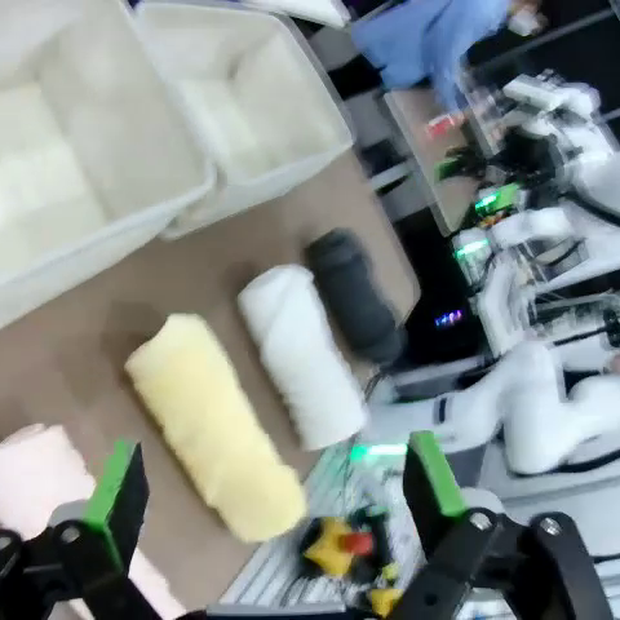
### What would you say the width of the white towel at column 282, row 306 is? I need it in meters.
Approximately 0.080 m.

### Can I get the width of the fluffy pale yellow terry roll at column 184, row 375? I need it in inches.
Approximately 3.1 in.

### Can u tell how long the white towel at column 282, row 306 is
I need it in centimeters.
Approximately 20.8 cm.

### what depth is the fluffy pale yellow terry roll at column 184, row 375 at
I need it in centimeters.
Approximately 37.4 cm.

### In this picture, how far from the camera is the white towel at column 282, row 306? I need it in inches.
Approximately 19.6 in.

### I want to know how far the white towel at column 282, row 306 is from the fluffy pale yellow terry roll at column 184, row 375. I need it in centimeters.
Approximately 16.1 cm.

